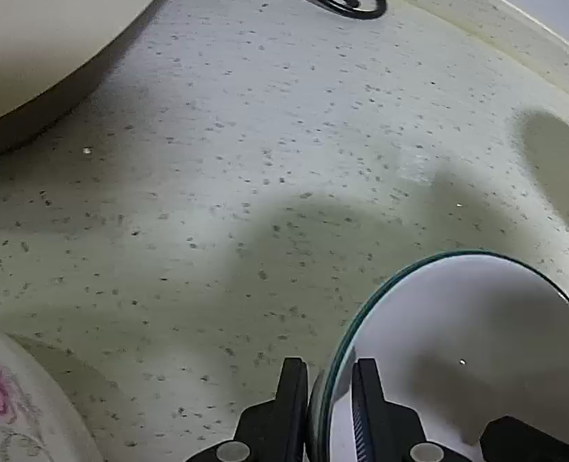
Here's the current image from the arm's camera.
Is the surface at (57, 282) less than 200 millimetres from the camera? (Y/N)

Y

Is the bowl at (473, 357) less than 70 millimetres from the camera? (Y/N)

N

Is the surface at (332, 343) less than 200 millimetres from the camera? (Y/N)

Y

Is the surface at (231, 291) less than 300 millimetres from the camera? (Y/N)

Y

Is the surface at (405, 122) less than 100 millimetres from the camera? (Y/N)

N

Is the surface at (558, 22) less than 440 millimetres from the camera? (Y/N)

Y

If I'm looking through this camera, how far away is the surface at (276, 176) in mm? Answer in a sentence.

In this image, the depth of the surface at (276, 176) is roughly 172 millimetres.

